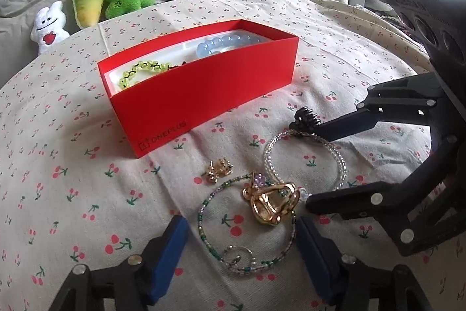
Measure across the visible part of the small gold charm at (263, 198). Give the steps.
Actual span: about 3.4 cm
Edges: (242, 192), (293, 208)
Apparent span = sqrt((293 - 242)^2 + (208 - 192)^2) = 53 px
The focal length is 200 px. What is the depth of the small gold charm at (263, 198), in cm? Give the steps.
Depth = focal length * actual span / apparent span = 200 * 3.4 / 53 = 12.8 cm
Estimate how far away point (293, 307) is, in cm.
8.3
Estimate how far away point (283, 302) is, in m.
0.09
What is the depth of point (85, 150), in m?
0.14
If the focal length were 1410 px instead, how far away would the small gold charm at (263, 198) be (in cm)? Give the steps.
Depth = focal length * actual span / apparent span = 1410 * 3.4 / 53 = 90.5 cm
